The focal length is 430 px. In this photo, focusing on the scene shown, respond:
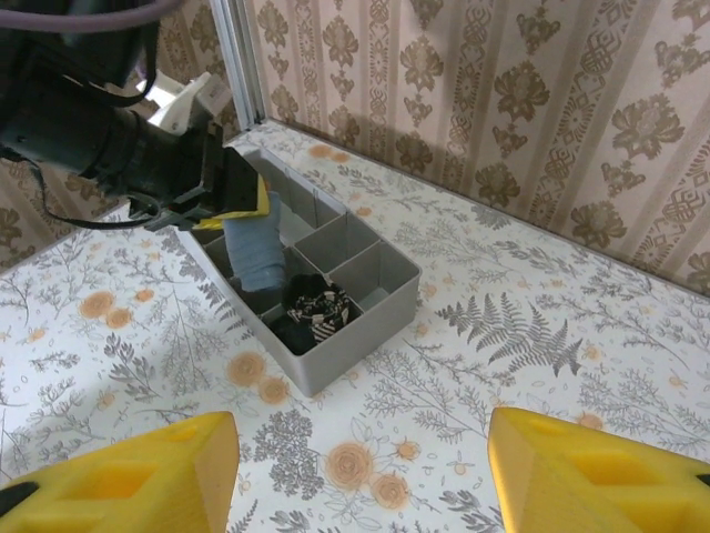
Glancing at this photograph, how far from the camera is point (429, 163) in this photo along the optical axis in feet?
2.202

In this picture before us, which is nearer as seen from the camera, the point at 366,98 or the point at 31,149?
the point at 31,149

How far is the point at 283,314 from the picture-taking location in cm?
40.8

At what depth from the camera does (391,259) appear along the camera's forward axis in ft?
1.523

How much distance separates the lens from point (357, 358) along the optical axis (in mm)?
447

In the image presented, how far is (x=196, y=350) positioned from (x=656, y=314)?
1.692 feet

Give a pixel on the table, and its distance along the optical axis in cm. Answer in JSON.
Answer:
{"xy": [556, 333], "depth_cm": 47.3}

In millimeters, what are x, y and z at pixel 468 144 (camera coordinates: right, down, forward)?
(156, -171, 610)

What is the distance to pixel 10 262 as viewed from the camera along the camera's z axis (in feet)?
2.081

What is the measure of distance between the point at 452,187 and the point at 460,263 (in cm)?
17.2

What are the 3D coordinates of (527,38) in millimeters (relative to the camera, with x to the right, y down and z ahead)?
(190, -256, 482)

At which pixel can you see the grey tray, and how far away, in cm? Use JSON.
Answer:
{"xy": [361, 339], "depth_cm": 42.5}

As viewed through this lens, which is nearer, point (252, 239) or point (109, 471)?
point (109, 471)

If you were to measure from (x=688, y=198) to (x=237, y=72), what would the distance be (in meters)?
0.713

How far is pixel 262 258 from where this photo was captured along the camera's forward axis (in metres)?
0.390

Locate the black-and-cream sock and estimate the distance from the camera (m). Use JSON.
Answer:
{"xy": [314, 311], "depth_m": 0.391}

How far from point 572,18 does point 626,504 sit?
20.37 inches

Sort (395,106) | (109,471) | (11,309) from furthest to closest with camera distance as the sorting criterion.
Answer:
(395,106), (11,309), (109,471)

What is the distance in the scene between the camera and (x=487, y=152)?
0.598 meters

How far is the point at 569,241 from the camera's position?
0.596m
